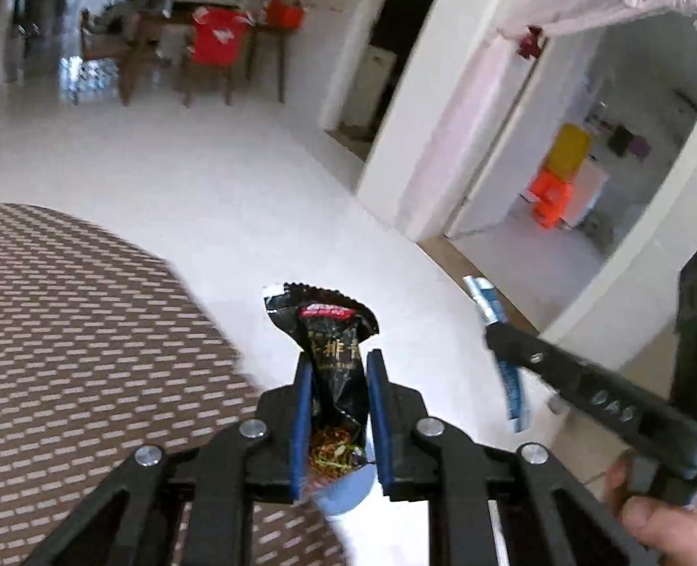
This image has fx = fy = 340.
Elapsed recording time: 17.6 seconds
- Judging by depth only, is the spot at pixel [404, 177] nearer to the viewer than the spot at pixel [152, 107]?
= Yes
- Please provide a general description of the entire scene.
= The photograph shows an indoor room with a pale floor, a brown patterned surface on the left, and chairs beside a table in the background. Doorways open to other spaces on the right, one of them showing brightly coloured yellow and orange objects. Black mechanical grippers appear in the foreground.
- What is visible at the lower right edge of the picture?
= Part of a person's hand
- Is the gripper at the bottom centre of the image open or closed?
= Partly closed, around an object
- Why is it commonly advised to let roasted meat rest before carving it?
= Resting allows the meat to retain more of its juices when it is carved.
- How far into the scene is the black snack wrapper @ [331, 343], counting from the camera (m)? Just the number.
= 0.12
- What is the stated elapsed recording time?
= The stated elapsed recording time is 17.6 seconds.
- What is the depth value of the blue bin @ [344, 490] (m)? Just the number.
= 0.67
